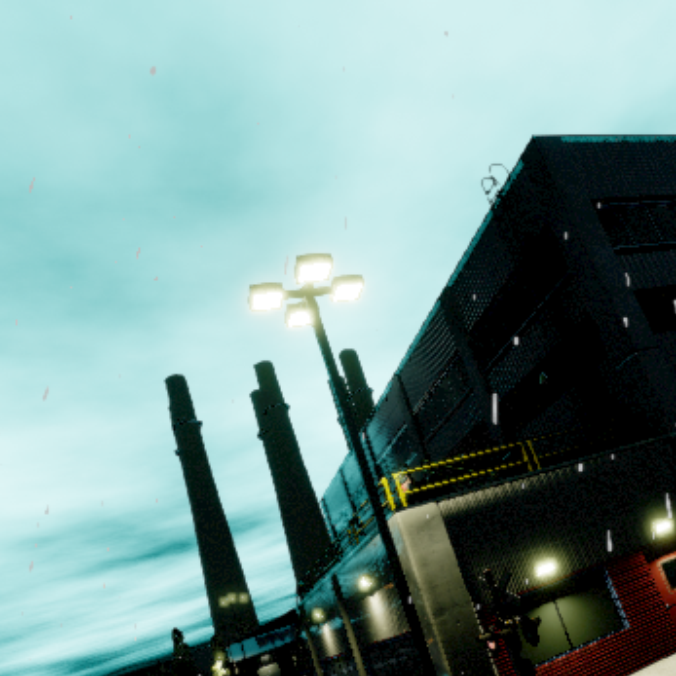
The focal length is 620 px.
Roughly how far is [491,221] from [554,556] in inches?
523

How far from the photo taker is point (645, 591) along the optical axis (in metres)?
12.9

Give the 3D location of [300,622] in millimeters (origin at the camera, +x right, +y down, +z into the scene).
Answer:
(-1578, 12523, 26368)

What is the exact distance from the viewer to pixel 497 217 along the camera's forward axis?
879 inches

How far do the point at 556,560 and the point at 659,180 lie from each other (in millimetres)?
13798

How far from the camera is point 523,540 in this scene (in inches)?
514

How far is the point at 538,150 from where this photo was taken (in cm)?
1938

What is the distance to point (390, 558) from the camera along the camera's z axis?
1141 centimetres

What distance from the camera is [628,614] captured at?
12.6 m

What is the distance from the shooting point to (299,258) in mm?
13107

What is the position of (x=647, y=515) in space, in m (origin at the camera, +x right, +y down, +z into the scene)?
(7.69, 4.36, 13.94)

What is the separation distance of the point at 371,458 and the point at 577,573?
1044 inches

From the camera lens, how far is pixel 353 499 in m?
45.4

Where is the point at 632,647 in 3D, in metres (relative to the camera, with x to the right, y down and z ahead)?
(6.58, 6.92, 12.19)

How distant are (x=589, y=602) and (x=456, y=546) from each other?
3.45 metres

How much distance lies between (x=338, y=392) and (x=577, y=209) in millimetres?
10170

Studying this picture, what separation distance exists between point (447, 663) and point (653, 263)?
13.5 meters

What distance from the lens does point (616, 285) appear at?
17219mm
